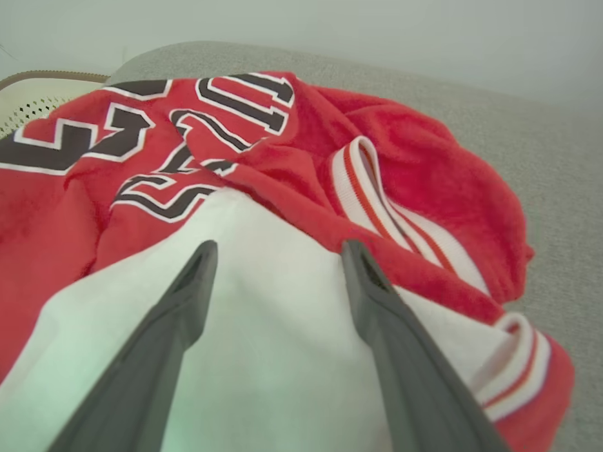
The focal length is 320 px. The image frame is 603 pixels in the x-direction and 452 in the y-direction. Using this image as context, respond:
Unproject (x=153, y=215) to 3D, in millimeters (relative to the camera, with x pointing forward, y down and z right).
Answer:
(121, -4, -61)

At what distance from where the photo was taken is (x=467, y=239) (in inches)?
5.00

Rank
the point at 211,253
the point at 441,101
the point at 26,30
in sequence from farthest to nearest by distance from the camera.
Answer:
the point at 26,30 > the point at 441,101 > the point at 211,253

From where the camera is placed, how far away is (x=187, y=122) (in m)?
0.147

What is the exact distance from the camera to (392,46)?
14.22 inches

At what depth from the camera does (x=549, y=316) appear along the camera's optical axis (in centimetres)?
14.8

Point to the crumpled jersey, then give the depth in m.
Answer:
(263, 168), 0.127 m

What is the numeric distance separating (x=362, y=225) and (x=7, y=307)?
13.1 centimetres

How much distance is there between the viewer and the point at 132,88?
0.156 metres

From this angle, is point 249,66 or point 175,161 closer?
point 175,161

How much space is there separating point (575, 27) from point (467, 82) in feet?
0.339

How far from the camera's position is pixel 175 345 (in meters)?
0.070

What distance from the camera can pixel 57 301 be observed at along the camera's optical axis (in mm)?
85

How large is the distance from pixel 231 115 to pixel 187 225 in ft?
0.210

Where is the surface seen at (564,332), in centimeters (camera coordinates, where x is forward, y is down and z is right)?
(14.4, 4.9, 12.1)

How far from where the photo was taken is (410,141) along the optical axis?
139 millimetres

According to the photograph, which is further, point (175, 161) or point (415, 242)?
point (175, 161)

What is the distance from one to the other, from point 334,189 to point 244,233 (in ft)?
0.141
